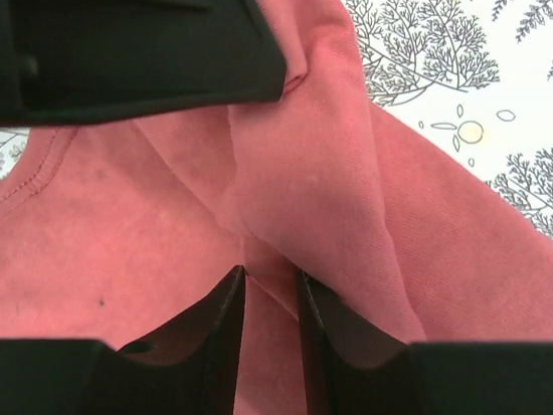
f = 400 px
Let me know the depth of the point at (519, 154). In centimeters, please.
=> 14.6 cm
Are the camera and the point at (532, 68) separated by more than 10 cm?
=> yes
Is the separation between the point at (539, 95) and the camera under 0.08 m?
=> no
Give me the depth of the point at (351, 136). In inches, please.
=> 4.9 in
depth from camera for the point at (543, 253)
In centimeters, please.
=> 13.3 cm
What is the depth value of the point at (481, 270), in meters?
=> 0.137 m
